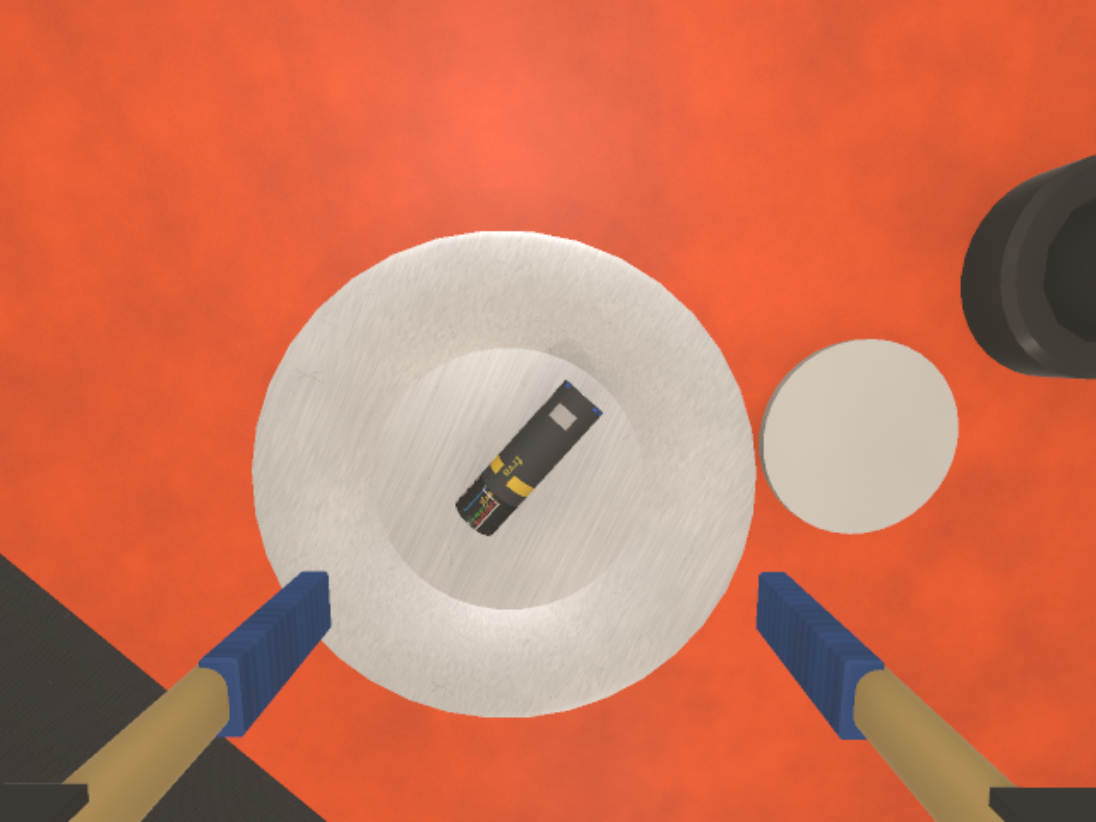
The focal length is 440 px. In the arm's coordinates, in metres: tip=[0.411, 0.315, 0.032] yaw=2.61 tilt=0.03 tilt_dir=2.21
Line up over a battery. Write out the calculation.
Battery: pixel (528, 459)
Spot straight below the gripper: (540, 489)
Error right in the image: about -0.005 m
Error up in the image: about 0.019 m
Image right, in the arm's axes = (cos(yaw), sin(yaw)) = (cos(2.61), sin(2.61)) = (-0.862, 0.507)
Image up, in the arm's axes = (-sin(yaw), cos(yaw)) = (-0.507, -0.862)
Move = error right * image right + error up * image up = -0.005 * (-0.862, 0.507) + 0.019 * (-0.507, -0.862) = (-0.005, -0.019) m
Goal = tip + move = (0.411, 0.315) + (-0.005, -0.019) = (0.406, 0.296) m
Length of the move = sqrt((-0.005)^2 + (-0.019)^2) = 0.01965 m
Lined up already (within 0.02 m)? 0.01965 < 0.02, so yes
